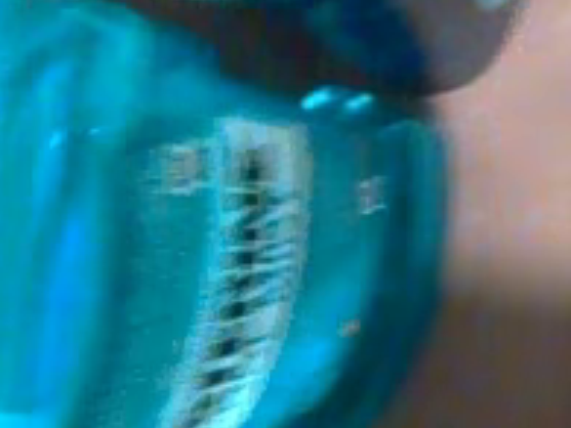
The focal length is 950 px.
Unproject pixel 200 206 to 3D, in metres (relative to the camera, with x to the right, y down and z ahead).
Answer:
(-0.010, -0.001, 0.127)

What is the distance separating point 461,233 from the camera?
216 mm

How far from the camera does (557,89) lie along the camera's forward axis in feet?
0.676

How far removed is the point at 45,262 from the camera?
10.7 centimetres

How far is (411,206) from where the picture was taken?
19.7 centimetres

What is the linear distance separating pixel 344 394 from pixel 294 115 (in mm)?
66

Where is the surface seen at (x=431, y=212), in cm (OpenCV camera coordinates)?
(3.2, 0.0, 20.7)

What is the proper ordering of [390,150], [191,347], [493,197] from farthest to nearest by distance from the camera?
1. [493,197]
2. [390,150]
3. [191,347]

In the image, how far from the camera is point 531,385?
208 mm

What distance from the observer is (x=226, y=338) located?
5.51 inches

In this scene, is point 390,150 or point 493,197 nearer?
point 390,150

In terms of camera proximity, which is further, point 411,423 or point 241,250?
point 411,423

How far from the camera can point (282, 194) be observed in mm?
148

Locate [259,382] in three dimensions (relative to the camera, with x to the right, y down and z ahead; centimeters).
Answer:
(-0.4, 2.7, 15.7)

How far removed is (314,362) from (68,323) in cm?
7.0

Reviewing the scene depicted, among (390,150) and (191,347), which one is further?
(390,150)

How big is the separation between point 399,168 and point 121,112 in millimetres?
88

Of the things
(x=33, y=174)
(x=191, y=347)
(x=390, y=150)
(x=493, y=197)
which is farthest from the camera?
(x=493, y=197)

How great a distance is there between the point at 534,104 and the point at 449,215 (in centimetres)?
3.2

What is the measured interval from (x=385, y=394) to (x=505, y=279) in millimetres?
38

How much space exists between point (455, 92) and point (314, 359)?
0.077 metres

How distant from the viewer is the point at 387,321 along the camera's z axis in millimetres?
196

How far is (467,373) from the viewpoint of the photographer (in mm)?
215
